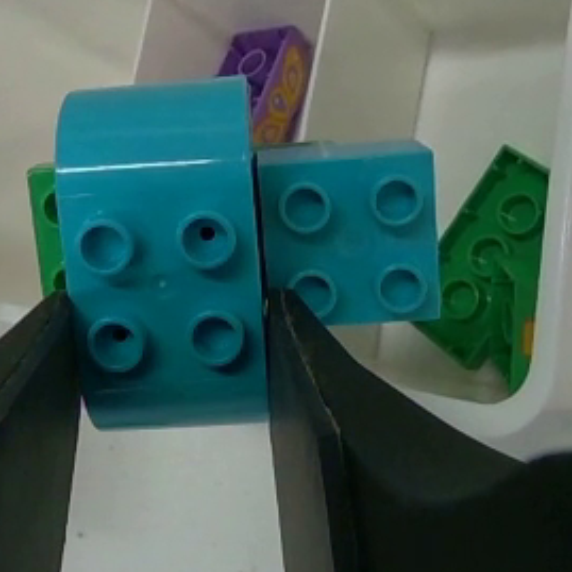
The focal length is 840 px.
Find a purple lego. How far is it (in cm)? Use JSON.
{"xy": [271, 56], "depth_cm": 33.3}
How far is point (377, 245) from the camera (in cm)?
14.7
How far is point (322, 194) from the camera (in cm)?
14.3
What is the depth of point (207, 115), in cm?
13.7
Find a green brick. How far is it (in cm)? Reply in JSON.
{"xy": [492, 241], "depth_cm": 26.0}
